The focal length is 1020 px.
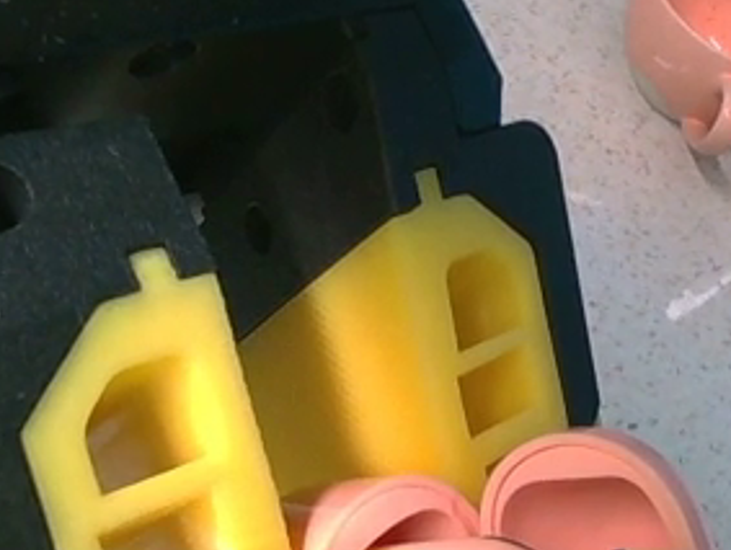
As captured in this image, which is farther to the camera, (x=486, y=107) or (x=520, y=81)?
(x=520, y=81)

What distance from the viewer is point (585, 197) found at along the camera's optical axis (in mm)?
520

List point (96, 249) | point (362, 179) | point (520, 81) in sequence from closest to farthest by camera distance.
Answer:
point (96, 249), point (362, 179), point (520, 81)

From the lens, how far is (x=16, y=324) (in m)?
0.082

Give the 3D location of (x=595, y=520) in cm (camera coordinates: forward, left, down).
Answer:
(9.8, -2.3, 2.4)

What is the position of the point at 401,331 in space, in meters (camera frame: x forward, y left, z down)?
(0.108, -0.004, 0.006)

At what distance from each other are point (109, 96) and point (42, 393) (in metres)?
0.030

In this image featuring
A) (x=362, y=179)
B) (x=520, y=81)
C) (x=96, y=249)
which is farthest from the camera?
(x=520, y=81)

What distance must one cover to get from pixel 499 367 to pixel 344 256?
0.021 meters

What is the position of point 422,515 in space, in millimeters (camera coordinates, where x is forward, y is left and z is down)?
(103, -6, 24)

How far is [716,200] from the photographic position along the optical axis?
542 millimetres

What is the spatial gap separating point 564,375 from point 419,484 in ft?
0.084

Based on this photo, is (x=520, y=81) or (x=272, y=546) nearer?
(x=272, y=546)

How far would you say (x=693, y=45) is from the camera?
494 millimetres

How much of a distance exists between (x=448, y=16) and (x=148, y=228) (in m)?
0.043

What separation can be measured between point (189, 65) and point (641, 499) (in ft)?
0.197

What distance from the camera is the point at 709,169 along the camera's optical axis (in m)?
0.554

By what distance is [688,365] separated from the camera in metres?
0.479

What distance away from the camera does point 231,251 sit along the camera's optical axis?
13.3 cm

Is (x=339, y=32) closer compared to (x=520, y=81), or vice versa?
(x=339, y=32)

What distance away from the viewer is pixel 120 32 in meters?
0.090

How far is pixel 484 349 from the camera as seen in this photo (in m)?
0.112
